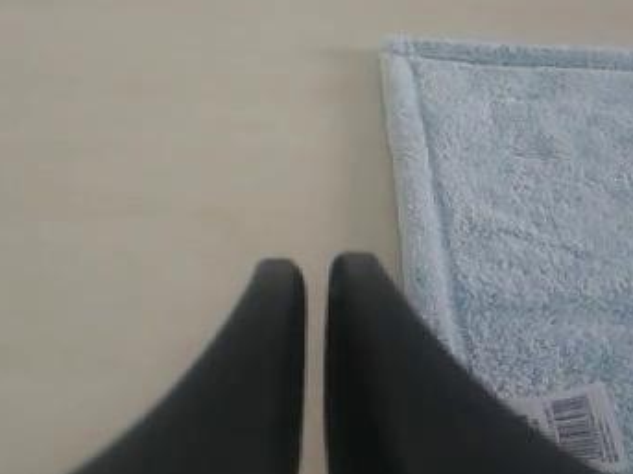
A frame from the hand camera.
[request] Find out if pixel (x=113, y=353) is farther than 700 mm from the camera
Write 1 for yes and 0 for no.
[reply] 0
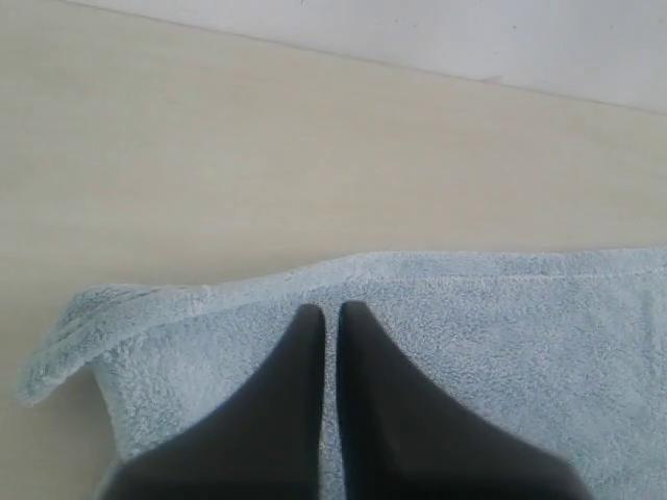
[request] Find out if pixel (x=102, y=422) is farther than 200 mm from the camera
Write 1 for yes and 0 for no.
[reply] 1
